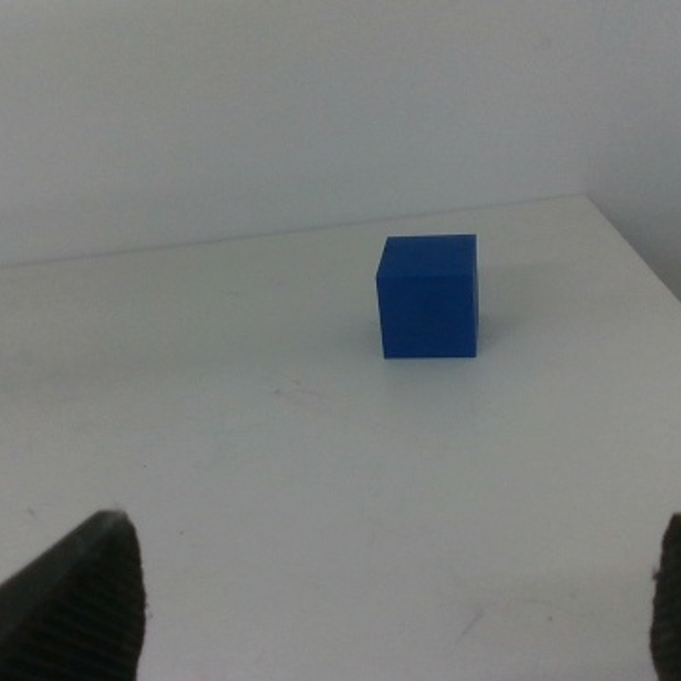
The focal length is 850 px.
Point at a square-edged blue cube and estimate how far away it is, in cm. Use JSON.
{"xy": [428, 263], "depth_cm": 43.6}
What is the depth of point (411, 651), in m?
0.288
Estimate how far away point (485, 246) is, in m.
0.575
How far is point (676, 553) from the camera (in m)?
0.110
